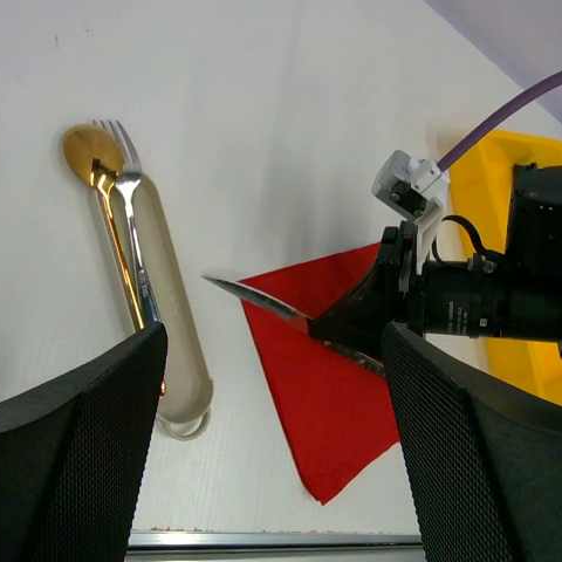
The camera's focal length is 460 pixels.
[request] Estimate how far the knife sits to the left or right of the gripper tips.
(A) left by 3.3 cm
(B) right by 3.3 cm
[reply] A
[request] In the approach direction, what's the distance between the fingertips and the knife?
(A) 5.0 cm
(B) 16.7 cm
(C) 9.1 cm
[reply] B
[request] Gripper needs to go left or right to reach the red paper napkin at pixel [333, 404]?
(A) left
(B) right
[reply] B
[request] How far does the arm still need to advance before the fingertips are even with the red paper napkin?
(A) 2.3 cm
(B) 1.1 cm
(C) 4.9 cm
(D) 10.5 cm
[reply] D
